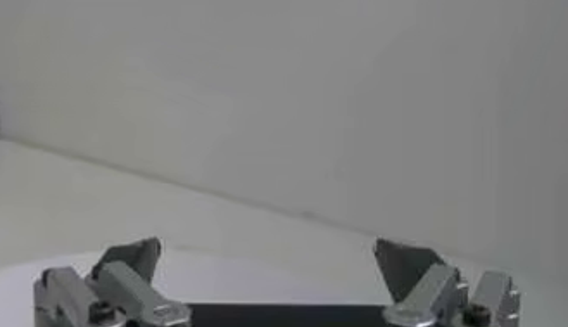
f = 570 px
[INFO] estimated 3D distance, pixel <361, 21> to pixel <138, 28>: 21.3cm.
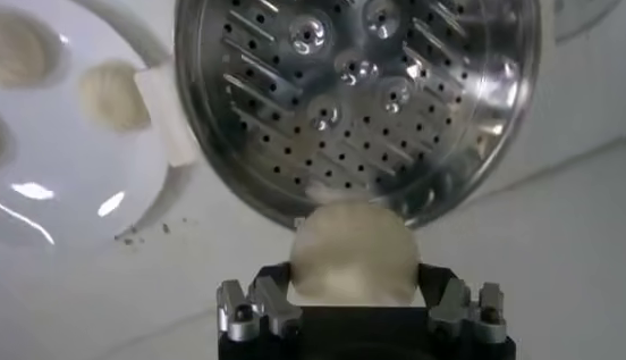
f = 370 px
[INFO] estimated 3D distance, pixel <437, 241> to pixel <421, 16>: 34.9cm.
